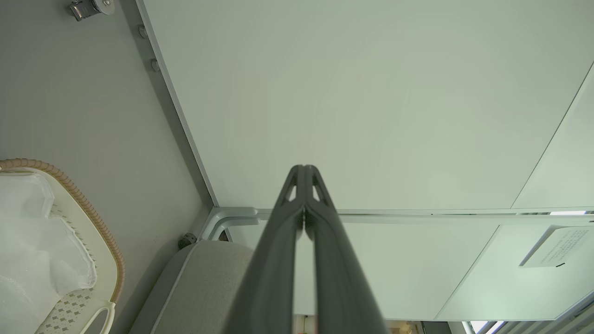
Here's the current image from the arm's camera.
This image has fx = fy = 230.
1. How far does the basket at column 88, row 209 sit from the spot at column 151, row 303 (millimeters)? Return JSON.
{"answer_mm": 379}
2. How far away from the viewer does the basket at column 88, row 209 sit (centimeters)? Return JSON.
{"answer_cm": 33.5}
